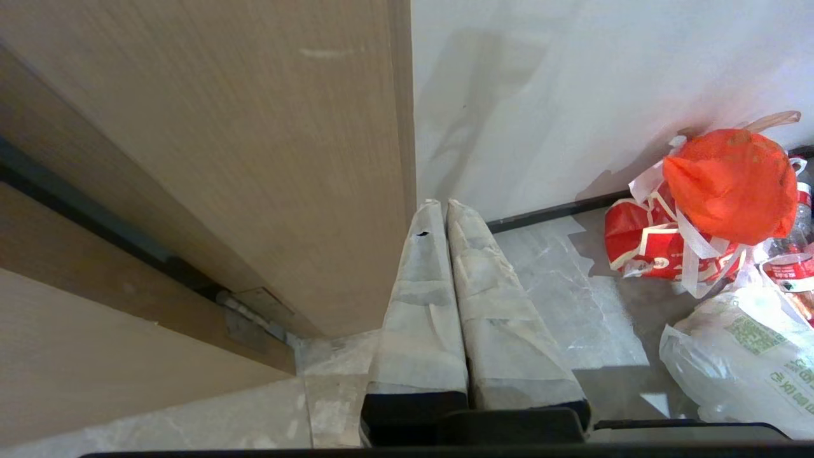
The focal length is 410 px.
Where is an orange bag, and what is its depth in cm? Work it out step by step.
Location: (730, 179)
Opposite edges: (727, 129), (757, 243)
Apparent size = √((757 - 727)² + (243 - 129)²) = 118 px
True size ≈ 19.5 cm
Depth = focal length · true size / apparent size = 410 · 19.5 / 118 = 67.8 cm
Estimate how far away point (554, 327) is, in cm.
84.8
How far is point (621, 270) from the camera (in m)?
0.887
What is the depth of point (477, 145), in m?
0.634
